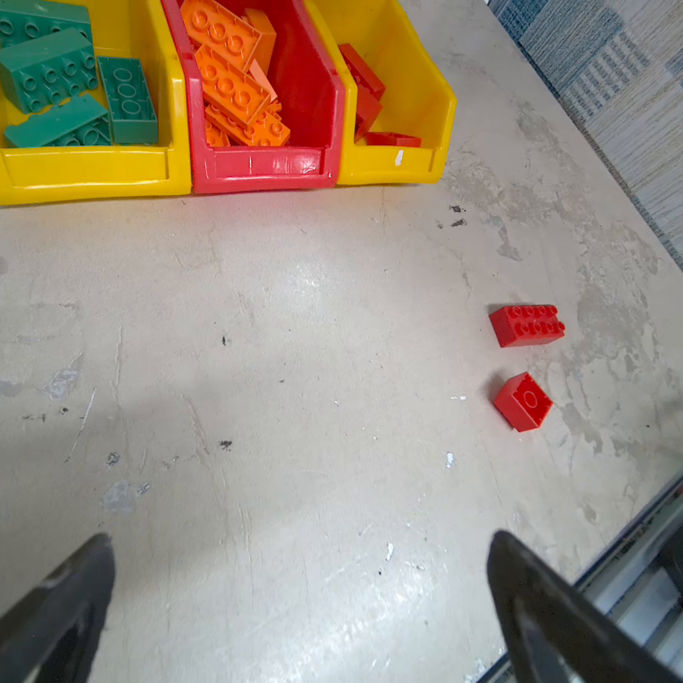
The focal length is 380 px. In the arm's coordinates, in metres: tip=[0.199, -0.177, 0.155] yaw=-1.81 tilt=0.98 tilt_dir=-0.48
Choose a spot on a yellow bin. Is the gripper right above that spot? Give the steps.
Yellow bin: at (46, 174)
Where the gripper would land: (212, 545)
Gap right in the image ≈ -0.121 m
Gap up in the image ≈ 0.186 m
Image right, in the arm's axes = (cos(yaw), sin(yaw)) = (cos(-1.81), sin(-1.81)) = (-0.237, -0.972)
Image up, in the arm's axes = (-sin(yaw), cos(yaw)) = (0.972, -0.237)
Move = gap right × image right + gap up × image up = -0.121 × (-0.237, -0.972) + 0.186 × (0.972, -0.237) = (0.209, 0.074) m
Target = tip + move = (0.199, -0.177) + (0.209, 0.074) = (0.408, -0.103) m
Length of the move = √(0.209² + 0.074²) = 0.222 m
Lined up (within 0.02 m)? 0.222 ≥ 0.02, so no
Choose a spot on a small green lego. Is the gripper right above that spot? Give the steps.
Small green lego: at (73, 124)
Where the gripper would land: (212, 545)
Gap right in the image ≈ -0.117 m
Gap up in the image ≈ 0.231 m
Image right, in the arm's axes = (cos(yaw), sin(yaw)) = (cos(-1.81), sin(-1.81)) = (-0.237, -0.972)
Image up, in the arm's axes = (-sin(yaw), cos(yaw)) = (0.972, -0.237)
Move = gap right × image right + gap up × image up = -0.117 × (-0.237, -0.972) + 0.231 × (0.972, -0.237) = (0.252, 0.059) m
Target = tip + move = (0.199, -0.177) + (0.252, 0.059) = (0.451, -0.118) m
Length of the move = √(0.252² + 0.059²) = 0.259 m
Lined up (within 0.02 m)? 0.259 ≥ 0.02, so no
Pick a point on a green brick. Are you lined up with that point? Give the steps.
Green brick: at (134, 122)
Where the gripper would land: (212, 545)
Gap right in the image ≈ -0.085 m
Gap up in the image ≈ 0.256 m
Image right, in the arm's axes = (cos(yaw), sin(yaw)) = (cos(-1.81), sin(-1.81)) = (-0.237, -0.972)
Image up, in the arm's axes = (-sin(yaw), cos(yaw)) = (0.972, -0.237)
Move = gap right × image right + gap up × image up = -0.085 × (-0.237, -0.972) + 0.256 × (0.972, -0.237) = (0.269, 0.022) m
Target = tip + move = (0.199, -0.177) + (0.269, 0.022) = (0.468, -0.155) m
Length of the move = √(0.269² + 0.022²) = 0.270 m
Lined up (within 0.02 m)? 0.270 ≥ 0.02, so no
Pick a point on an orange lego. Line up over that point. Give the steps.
Orange lego: at (217, 29)
Where the gripper would land: (212, 545)
Gap right in the image ≈ -0.037 m
Gap up in the image ≈ 0.338 m
Image right, in the arm's axes = (cos(yaw), sin(yaw)) = (cos(-1.81), sin(-1.81)) = (-0.237, -0.972)
Image up, in the arm's axes = (-sin(yaw), cos(yaw)) = (0.972, -0.237)
Move = gap right × image right + gap up × image up = -0.037 × (-0.237, -0.972) + 0.338 × (0.972, -0.237) = (0.337, -0.044) m
Target = tip + move = (0.199, -0.177) + (0.337, -0.044) = (0.536, -0.221) m
Length of the move = √(0.337² + (-0.044)²) = 0.340 m
Lined up already (within 0.02 m)? 0.340 ≥ 0.02, so no
